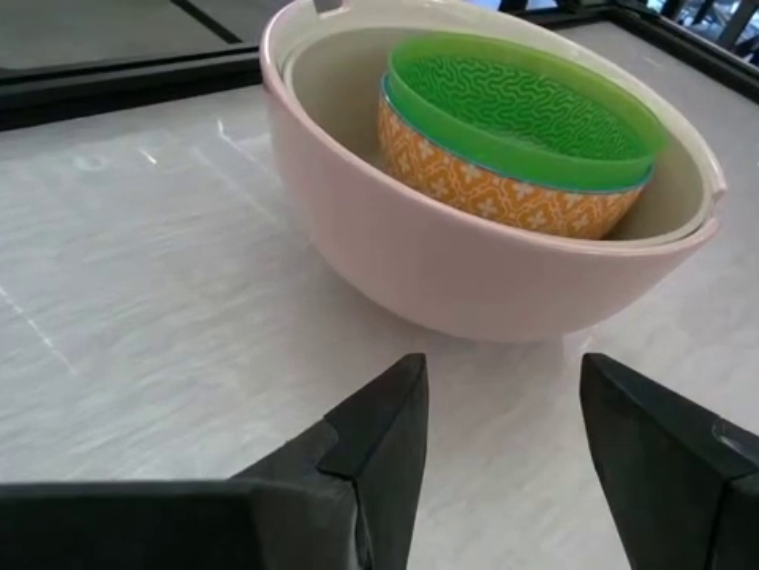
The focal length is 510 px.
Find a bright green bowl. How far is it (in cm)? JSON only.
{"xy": [516, 95], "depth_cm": 26.6}
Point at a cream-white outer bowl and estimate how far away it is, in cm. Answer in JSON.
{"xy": [468, 269], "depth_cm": 15.8}
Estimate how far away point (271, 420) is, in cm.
19.6
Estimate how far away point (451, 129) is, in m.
0.182
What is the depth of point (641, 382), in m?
0.088
